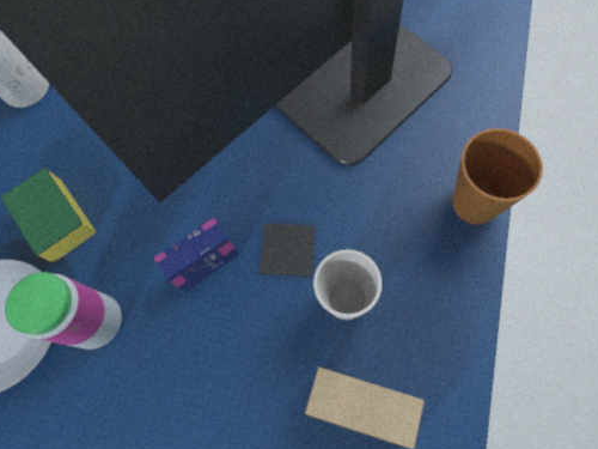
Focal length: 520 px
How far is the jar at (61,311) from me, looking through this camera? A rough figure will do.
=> about 20 in
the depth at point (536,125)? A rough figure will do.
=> about 63 in
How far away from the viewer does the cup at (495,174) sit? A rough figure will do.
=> about 24 in
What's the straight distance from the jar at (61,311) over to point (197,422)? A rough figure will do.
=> about 8 in
